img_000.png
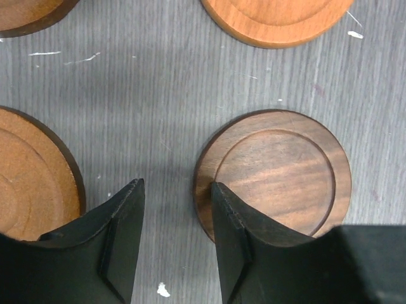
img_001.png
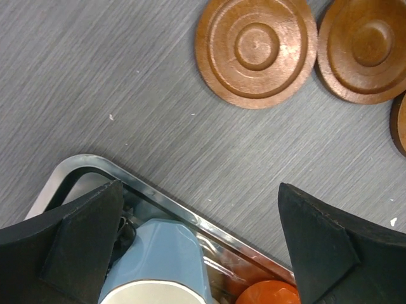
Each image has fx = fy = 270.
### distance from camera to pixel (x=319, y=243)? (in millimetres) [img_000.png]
I'd estimate 41 mm.

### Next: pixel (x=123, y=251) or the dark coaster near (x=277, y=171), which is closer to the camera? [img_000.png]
Pixel (x=123, y=251) is closest.

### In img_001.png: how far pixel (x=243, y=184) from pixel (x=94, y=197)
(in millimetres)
About 187 mm apart.

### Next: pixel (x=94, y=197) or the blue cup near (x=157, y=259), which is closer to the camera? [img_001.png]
Pixel (x=94, y=197) is nearer the lens.

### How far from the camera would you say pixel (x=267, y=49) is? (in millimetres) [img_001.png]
That's 244 mm.

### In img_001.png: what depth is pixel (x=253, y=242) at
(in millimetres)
Close to 295 mm.

